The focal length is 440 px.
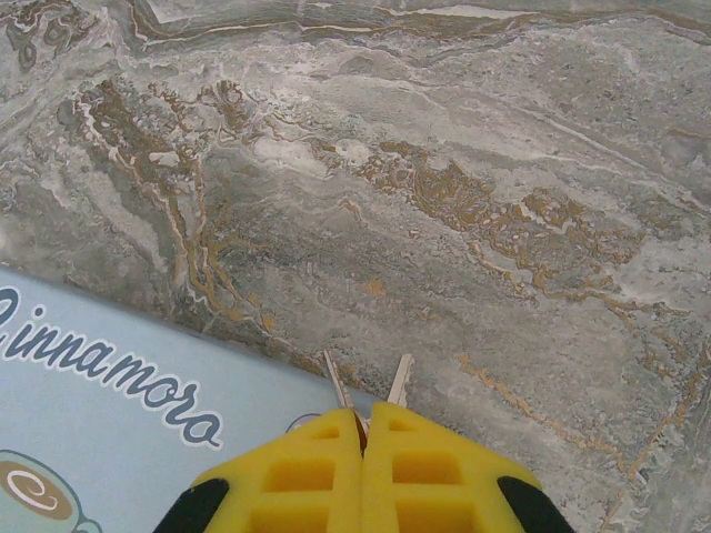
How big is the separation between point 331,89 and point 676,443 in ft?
0.683

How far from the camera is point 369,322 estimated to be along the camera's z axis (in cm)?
18.2

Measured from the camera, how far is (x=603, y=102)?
196 mm

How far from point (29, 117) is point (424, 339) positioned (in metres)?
0.236

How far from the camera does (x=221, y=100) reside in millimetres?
218

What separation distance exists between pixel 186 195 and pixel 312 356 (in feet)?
0.324

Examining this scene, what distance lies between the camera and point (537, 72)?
0.203 m

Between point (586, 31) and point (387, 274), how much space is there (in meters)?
0.153

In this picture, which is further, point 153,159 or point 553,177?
point 153,159

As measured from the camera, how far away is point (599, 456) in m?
0.161

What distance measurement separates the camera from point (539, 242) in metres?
0.183

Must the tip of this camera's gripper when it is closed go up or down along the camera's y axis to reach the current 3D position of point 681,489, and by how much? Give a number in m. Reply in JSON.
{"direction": "down", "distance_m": 0.045}

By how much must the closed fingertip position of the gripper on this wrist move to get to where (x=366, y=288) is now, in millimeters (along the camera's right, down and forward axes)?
(3, -26, 93)

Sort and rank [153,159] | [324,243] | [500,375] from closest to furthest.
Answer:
1. [500,375]
2. [324,243]
3. [153,159]

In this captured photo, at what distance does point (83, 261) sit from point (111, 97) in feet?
0.295

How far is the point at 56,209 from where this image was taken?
21.3cm

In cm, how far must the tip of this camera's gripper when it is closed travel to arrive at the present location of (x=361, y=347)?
8.7

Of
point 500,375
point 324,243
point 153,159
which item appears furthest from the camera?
point 153,159

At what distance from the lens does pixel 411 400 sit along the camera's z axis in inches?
6.80

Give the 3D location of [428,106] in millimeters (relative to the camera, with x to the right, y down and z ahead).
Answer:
(34, -76, 205)

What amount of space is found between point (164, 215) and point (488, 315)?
0.506ft

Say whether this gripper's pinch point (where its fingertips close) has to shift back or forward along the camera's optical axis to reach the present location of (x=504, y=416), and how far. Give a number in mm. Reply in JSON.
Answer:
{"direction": "forward", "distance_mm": 74}

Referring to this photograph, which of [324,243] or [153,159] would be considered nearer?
[324,243]

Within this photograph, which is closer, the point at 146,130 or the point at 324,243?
the point at 324,243

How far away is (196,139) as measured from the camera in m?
0.214

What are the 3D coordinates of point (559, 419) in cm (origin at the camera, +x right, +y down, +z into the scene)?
(7.8, 5.8, 16.5)

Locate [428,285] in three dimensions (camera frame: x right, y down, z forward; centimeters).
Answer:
(3.0, 0.8, 18.4)
